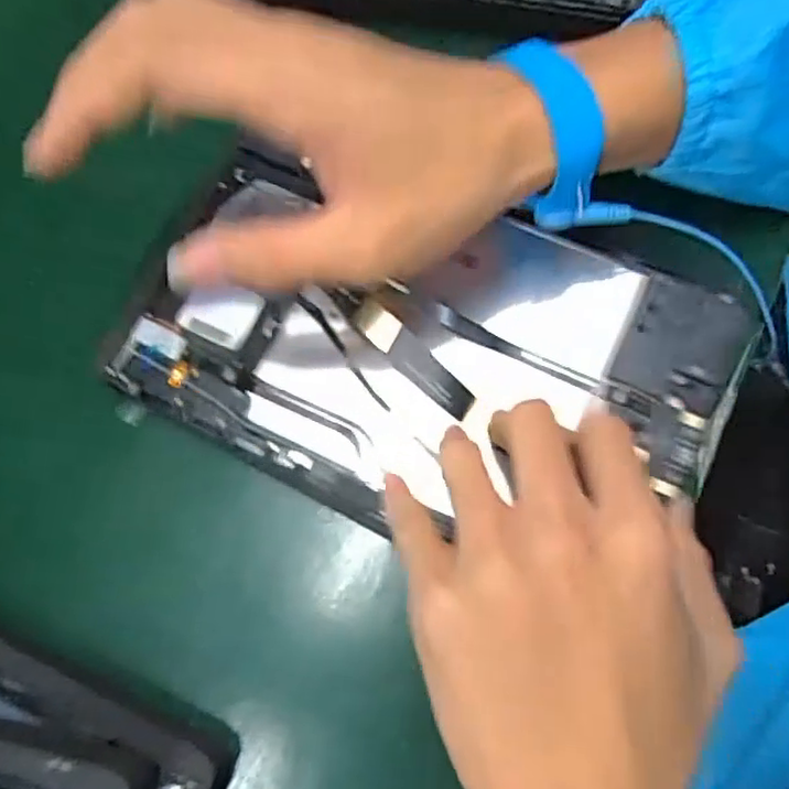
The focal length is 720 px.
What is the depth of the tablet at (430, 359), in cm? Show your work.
Edge pixels: (157, 264), (707, 471)
True span ≈ 25.6 cm
Apparent span = √((707 − 157)² + (471 − 264)²) = 588 px
Distance from the camera = focal length × true span ÷ apparent span = 720 × 25.6 ÷ 588 = 31.3 cm
